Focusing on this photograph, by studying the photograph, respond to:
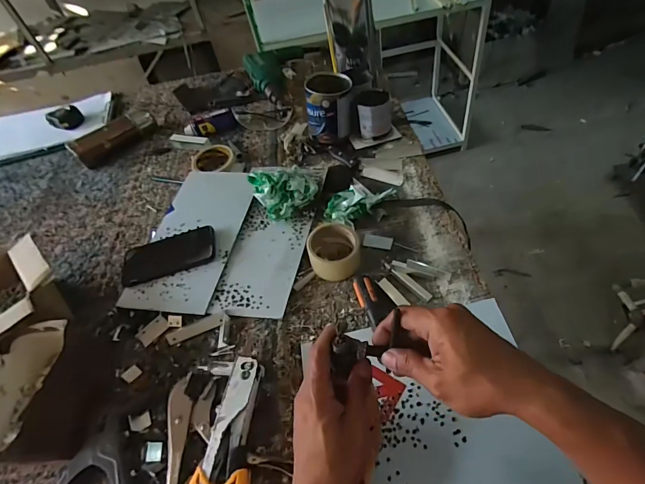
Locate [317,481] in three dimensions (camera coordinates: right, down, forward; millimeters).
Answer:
(-2, 193, 297)

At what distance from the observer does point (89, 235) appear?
0.810 m

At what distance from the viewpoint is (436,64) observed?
2.251 metres

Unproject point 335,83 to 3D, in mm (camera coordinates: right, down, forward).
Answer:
(32, -341, 789)

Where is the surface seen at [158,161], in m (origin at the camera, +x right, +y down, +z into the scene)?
(-0.390, -0.195, 0.933)

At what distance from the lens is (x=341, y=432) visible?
1.014ft

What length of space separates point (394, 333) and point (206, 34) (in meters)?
2.178

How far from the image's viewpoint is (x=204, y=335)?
0.602 metres

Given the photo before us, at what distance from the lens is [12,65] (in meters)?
2.064

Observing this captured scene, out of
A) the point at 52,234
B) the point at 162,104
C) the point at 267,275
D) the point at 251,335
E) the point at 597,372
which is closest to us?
the point at 251,335

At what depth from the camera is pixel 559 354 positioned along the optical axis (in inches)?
55.25

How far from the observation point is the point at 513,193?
194.7cm

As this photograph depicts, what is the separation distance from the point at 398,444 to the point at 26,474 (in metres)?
0.495

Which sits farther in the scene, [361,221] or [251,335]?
[361,221]

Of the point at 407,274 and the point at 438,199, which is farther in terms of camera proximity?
the point at 438,199

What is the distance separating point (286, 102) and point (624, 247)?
171.1cm

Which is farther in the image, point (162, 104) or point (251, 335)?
point (162, 104)

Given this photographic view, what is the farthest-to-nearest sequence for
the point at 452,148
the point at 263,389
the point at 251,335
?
the point at 452,148 > the point at 251,335 > the point at 263,389

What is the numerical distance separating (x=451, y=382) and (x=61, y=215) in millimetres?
919

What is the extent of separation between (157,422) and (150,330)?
14.8cm

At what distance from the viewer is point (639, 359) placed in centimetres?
111.4

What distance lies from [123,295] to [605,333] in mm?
1635

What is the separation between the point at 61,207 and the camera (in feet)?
2.925
